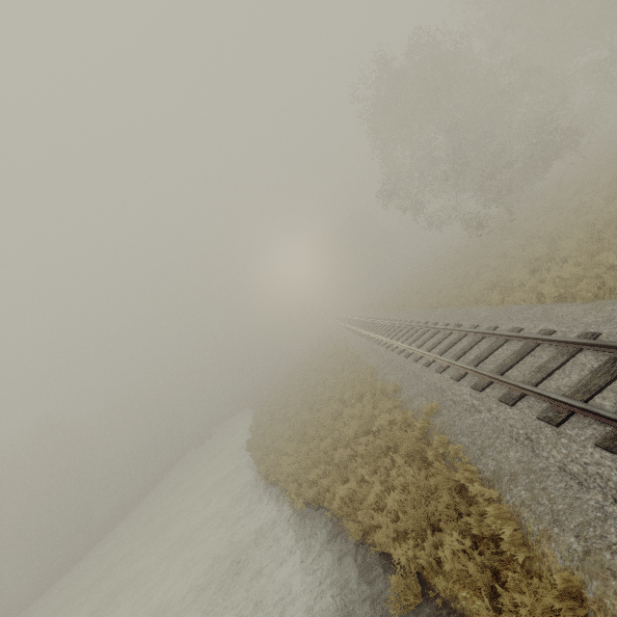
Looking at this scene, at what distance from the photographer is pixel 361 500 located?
8188 mm

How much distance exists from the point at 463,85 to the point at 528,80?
16.1 feet

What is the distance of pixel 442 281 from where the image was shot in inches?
936

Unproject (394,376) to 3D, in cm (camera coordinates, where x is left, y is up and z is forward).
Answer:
(-379, -299, 1356)

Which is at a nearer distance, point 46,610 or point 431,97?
point 431,97

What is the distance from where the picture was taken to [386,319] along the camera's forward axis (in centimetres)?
2594

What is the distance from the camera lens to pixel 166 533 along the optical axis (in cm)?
2098

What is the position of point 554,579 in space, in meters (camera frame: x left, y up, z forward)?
(-3.23, -3.56, 4.05)

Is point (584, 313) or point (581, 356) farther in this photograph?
point (584, 313)

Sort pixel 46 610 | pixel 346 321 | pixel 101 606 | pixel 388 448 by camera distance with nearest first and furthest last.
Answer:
pixel 388 448 → pixel 101 606 → pixel 46 610 → pixel 346 321

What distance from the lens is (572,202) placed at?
17797 millimetres

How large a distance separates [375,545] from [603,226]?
49.9 feet

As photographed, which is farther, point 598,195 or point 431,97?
point 431,97

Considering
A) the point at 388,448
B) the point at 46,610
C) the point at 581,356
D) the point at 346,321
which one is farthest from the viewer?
the point at 346,321

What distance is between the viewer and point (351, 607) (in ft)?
20.2

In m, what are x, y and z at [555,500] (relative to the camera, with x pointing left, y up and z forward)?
(-3.66, -2.85, 4.57)
